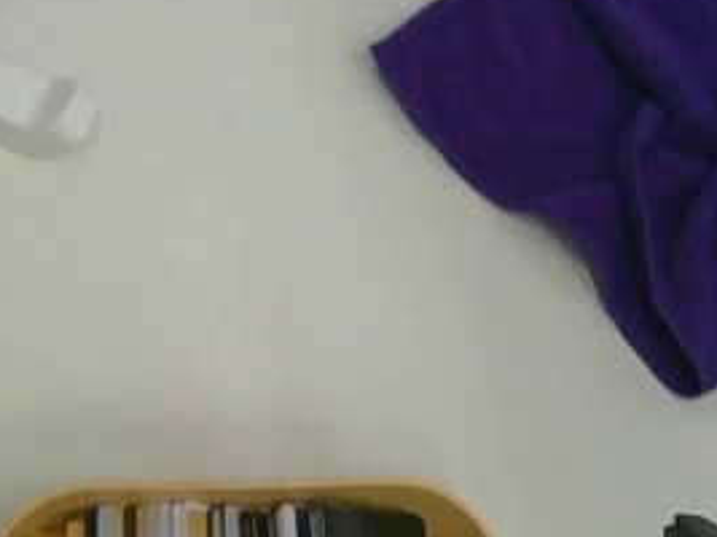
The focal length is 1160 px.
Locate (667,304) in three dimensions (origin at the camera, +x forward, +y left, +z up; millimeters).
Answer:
(547, -144, -18)

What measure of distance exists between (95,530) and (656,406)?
274mm

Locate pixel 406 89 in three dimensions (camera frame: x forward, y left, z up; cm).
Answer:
(58.3, -2.3, 8.6)

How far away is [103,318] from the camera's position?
479 mm

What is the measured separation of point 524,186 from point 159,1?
0.20 meters

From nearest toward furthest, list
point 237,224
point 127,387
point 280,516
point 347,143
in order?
point 280,516, point 127,387, point 237,224, point 347,143

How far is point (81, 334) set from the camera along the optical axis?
1.553 feet

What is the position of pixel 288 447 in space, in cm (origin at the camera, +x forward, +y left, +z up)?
(47.6, 2.9, -7.4)

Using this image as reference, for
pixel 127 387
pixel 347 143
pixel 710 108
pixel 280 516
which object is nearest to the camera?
pixel 280 516

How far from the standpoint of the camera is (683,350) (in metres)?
0.54

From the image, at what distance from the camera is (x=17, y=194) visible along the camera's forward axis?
0.50m

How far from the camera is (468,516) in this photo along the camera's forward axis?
436 millimetres

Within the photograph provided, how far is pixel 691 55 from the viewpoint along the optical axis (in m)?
0.64

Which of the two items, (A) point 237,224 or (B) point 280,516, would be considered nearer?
(B) point 280,516

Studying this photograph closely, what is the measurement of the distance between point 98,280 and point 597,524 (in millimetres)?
239

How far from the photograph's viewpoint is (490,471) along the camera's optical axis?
1.636 ft

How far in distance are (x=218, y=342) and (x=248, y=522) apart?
95 millimetres

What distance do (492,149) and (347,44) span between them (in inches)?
3.57

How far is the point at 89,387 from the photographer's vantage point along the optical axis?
46.2 cm

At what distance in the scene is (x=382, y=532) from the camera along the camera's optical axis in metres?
0.43

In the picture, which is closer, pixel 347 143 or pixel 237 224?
pixel 237 224

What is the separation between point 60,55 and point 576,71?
0.877 feet

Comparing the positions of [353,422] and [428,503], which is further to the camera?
[353,422]
